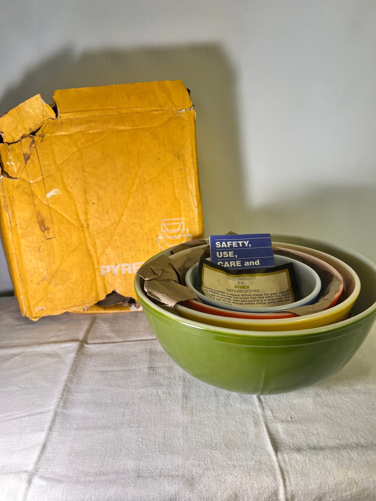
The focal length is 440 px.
How long is the yellow warranty card at x=248, y=284 in actual size? (in centimeters) Return JSON. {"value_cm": 10.4}
Looking at this photo, what's the depth of the blue instruction booklet? (in centimeters) Return JSON. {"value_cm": 47.6}
How far is the yellow warranty card at x=248, y=284 located from the blue instruction booklet at x=242, y=251? (in centimeters) Return JSON. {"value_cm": 3.9}
Depth reading at the yellow warranty card at x=248, y=284? (in centimeters) Return JSON. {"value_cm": 46.0}
